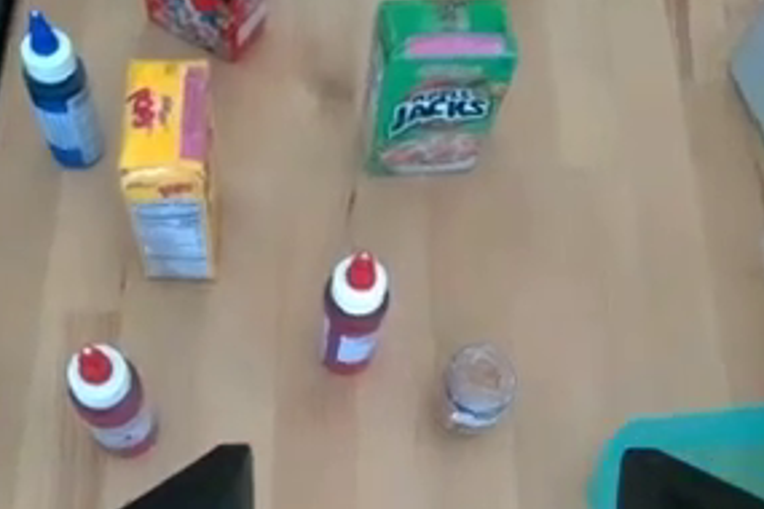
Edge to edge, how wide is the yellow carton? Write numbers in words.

four centimetres

